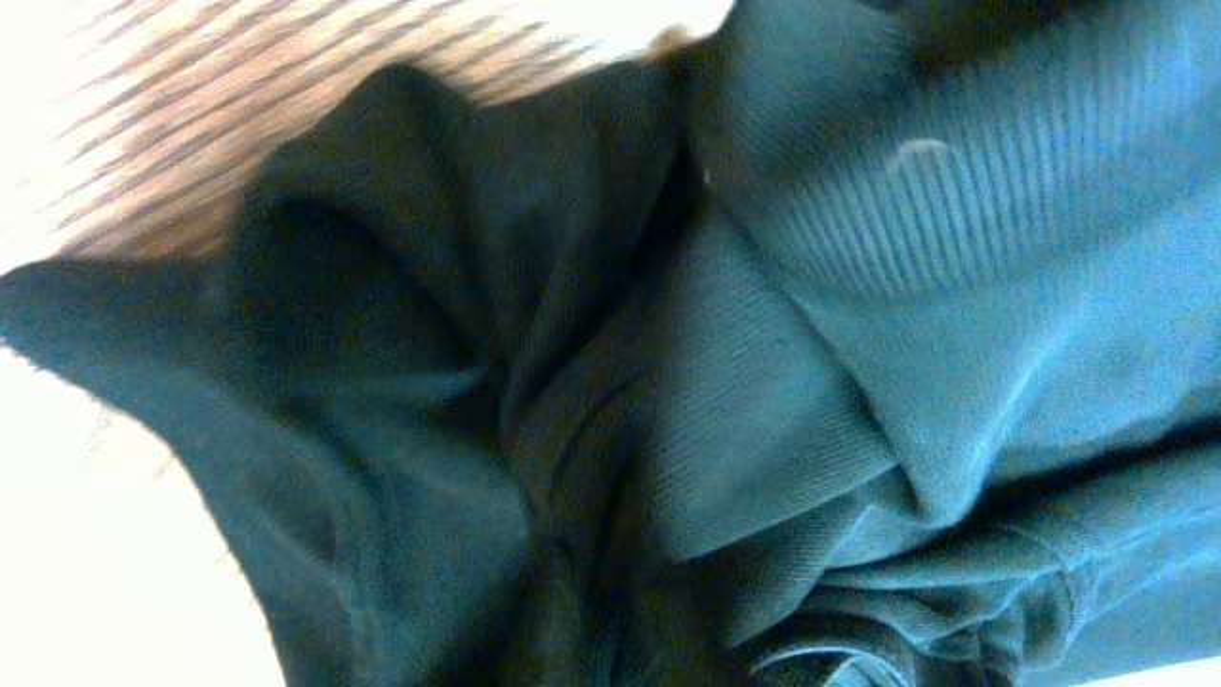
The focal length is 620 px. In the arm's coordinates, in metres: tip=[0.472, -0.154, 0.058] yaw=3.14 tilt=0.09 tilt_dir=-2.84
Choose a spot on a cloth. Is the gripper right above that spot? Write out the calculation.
Cloth: at (676, 378)
Where the gripper would land: (598, 497)
Offset right in the picture ≈ 0.013 m
Offset up in the picture ≈ 0.021 m
Picture right, in the arm's axes = (cos(yaw), sin(yaw)) = (cos(3.14), sin(3.14)) = (-1.000, 0.002)
Picture up, in the arm's axes = (-sin(yaw), cos(yaw)) = (-0.002, -1.000)
Move = offset right × picture right + offset up × picture up = 0.013 × (-1.000, 0.002) + 0.021 × (-0.002, -1.000) = (-0.013, -0.021) m
Goal = tip + move = (0.472, -0.154) + (-0.013, -0.021) = (0.459, -0.175) m
Length of the move = √((-0.013)² + (-0.021)²) = 0.025 m
Lined up (within 0.02 m)? 0.025 ≥ 0.02, so no
